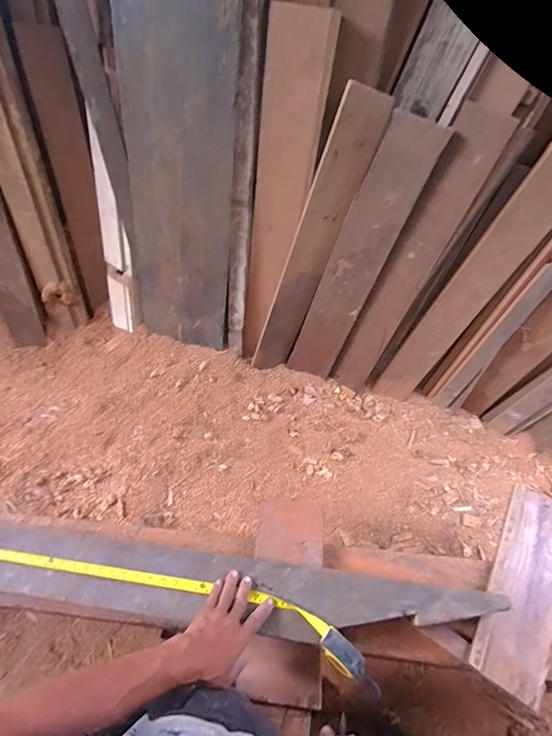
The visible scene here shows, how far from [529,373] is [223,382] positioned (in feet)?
3.059

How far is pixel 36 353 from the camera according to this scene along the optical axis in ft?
4.426

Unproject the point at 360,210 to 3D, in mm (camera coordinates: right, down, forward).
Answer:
(200, -371, 859)

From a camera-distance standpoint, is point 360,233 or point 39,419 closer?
point 360,233

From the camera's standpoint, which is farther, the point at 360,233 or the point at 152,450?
the point at 152,450

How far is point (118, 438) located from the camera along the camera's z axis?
1126mm

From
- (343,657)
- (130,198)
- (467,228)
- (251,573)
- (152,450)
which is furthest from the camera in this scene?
(152,450)

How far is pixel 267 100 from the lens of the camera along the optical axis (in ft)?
2.524

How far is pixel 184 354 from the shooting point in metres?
1.216

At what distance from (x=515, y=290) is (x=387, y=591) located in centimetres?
75.7

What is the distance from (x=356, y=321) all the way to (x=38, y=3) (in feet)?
3.502

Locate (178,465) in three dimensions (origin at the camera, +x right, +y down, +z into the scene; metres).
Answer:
(-0.283, 0.284, 1.059)

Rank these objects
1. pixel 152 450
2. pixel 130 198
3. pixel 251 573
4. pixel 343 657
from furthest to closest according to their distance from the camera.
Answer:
pixel 152 450, pixel 130 198, pixel 251 573, pixel 343 657

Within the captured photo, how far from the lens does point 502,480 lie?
1.111 m

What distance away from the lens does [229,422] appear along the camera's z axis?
1.123 metres

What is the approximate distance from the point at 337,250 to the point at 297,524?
662 millimetres

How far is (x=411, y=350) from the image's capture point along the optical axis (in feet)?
3.450

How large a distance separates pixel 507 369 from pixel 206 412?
90.8 cm

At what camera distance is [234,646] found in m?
0.545

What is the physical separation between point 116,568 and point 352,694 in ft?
2.751

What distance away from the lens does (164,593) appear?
0.660 m

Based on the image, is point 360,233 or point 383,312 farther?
point 383,312

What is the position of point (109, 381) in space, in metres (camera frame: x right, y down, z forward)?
(-0.555, 0.044, 1.213)
